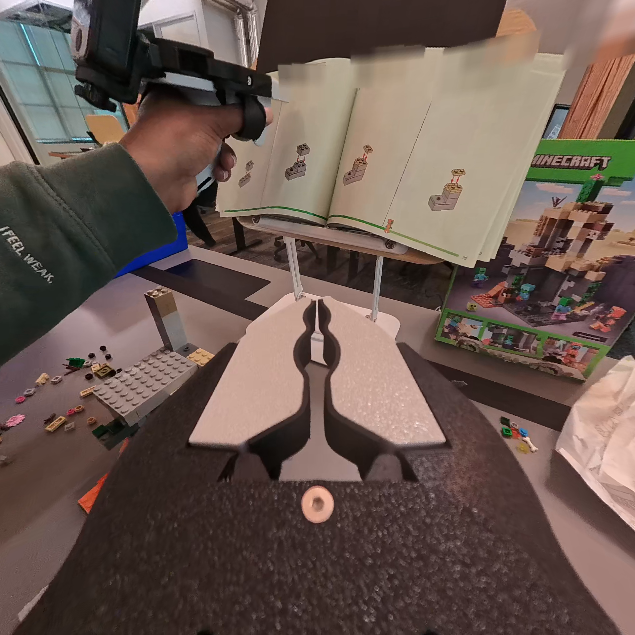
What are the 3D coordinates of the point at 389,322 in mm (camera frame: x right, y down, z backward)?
(123, 8, -456)

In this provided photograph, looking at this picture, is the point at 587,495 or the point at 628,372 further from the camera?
the point at 628,372

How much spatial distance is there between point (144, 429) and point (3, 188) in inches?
8.49

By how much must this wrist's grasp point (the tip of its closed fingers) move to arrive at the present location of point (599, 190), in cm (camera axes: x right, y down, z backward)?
(28.5, -12.0, -12.6)

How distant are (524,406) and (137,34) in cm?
49.1

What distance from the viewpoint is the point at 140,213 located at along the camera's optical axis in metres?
0.211

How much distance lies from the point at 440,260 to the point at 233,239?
302.6 centimetres

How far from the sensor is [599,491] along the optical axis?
0.734 ft

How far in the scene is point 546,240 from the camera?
30.6 cm

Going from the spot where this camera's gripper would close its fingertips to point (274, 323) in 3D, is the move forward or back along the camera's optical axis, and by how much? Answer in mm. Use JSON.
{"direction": "back", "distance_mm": 38}

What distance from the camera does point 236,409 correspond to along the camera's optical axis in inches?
2.82

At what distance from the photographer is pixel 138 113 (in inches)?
8.31

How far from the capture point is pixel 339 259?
8.129 feet

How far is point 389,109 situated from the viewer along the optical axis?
26.9 centimetres

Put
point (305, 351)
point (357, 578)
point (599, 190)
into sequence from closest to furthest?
point (357, 578)
point (305, 351)
point (599, 190)

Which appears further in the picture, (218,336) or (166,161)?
(218,336)

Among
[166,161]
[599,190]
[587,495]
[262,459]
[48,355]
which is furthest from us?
[48,355]

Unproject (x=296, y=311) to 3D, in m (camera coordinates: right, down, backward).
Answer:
(-0.009, -0.002, -0.114)

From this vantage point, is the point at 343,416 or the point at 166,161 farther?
the point at 166,161

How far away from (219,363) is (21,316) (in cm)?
19.9

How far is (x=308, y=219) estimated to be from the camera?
12.56 inches

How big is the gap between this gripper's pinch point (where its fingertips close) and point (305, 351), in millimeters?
47

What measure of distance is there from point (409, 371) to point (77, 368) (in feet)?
1.489

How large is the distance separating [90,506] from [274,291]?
0.401m

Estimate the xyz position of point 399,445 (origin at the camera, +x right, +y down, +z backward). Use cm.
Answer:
(1.9, 3.0, -6.3)

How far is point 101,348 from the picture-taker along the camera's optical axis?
1.291 feet

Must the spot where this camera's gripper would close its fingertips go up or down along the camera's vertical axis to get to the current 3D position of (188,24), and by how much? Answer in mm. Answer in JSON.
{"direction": "up", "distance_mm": 4448}
